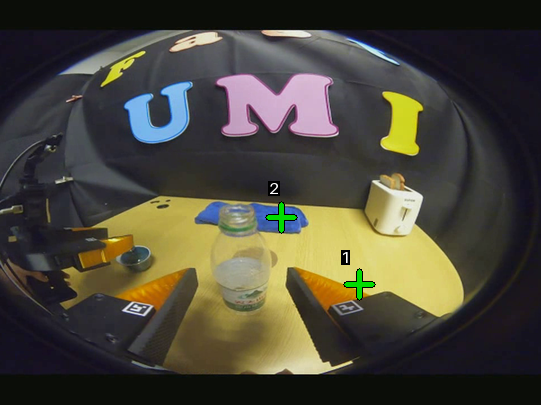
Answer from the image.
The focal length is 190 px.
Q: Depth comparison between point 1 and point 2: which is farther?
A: point 2
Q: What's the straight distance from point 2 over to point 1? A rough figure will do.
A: About 333 mm, straight-line.
